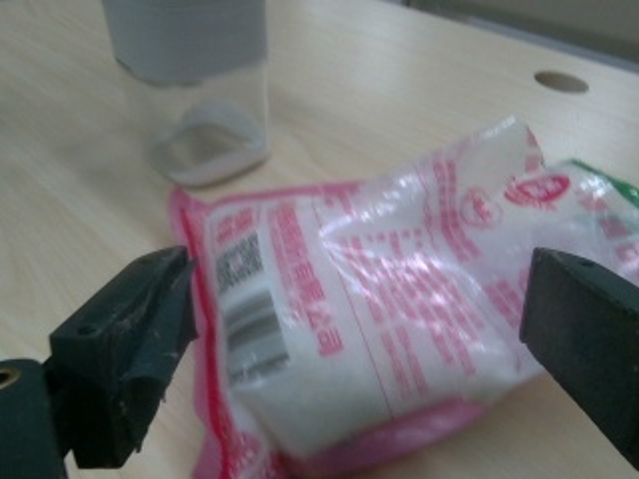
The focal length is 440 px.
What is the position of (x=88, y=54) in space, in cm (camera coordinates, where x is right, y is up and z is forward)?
(-21.5, 17.2, 40.0)

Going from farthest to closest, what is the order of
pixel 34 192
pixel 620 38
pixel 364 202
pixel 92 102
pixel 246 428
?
pixel 620 38 → pixel 92 102 → pixel 34 192 → pixel 364 202 → pixel 246 428

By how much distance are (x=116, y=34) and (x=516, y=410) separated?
0.256 meters

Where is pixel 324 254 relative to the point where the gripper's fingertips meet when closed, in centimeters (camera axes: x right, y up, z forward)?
(-0.6, 0.1, 4.0)

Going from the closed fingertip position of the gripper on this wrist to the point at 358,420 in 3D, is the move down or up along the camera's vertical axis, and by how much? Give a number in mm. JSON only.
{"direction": "down", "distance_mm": 50}

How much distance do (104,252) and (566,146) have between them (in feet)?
1.064

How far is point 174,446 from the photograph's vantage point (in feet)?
0.515

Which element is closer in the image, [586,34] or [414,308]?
[414,308]

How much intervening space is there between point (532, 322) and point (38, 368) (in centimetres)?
9.0

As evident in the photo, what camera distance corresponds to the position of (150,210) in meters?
0.249

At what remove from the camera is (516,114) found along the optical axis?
36.0 centimetres

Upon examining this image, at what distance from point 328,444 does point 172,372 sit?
0.263 ft

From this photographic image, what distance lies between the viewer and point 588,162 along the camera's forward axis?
31.4cm

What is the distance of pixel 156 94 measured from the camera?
0.225 metres

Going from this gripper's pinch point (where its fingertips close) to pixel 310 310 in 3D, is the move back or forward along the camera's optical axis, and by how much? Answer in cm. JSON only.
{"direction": "forward", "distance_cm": 3.0}

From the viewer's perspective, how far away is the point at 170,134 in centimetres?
24.2

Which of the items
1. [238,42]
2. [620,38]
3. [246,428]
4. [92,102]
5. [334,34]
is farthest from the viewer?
[620,38]

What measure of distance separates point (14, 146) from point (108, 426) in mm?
296

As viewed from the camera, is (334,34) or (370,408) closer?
(370,408)

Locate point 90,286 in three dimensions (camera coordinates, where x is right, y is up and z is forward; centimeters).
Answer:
(-11.0, -2.3, 20.8)

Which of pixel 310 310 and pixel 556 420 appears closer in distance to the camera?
pixel 310 310

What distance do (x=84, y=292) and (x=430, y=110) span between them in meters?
0.285

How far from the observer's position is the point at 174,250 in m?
0.094

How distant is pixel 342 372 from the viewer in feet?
0.444

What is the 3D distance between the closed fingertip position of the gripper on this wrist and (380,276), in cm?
4.1

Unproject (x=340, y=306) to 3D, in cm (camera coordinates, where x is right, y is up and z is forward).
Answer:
(0.7, -2.2, 14.3)

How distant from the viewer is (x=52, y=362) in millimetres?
64
